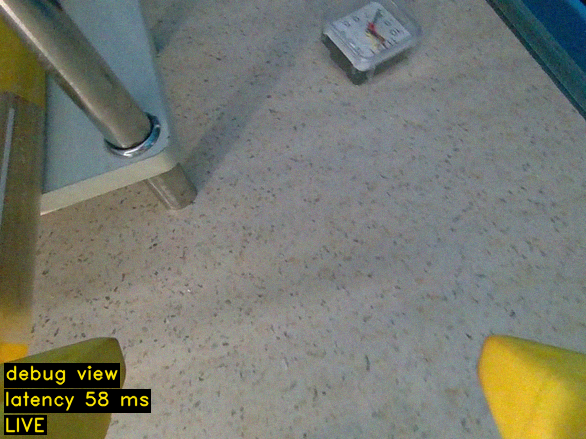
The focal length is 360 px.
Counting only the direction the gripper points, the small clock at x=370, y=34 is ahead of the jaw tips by 24 cm.
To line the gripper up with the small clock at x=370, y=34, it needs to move 6 cm to the right.
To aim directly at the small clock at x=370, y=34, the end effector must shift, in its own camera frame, up.
